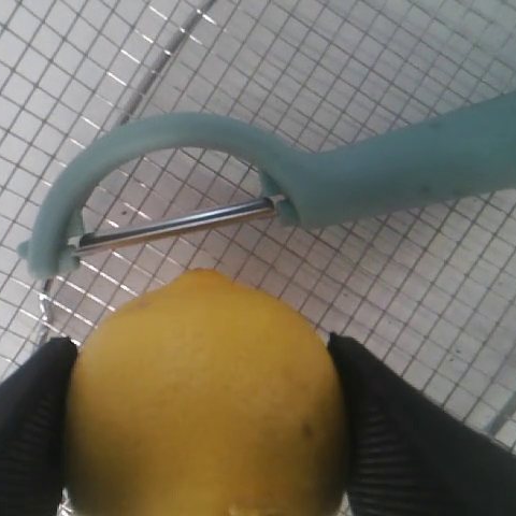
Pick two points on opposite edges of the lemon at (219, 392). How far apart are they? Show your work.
True size ~ 5.1 cm
Edge pixels: (70, 392), (341, 392)
Size in the image = 341 - 70 = 271 px
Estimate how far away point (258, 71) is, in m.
0.132
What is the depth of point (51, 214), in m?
0.128
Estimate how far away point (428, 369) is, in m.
0.142
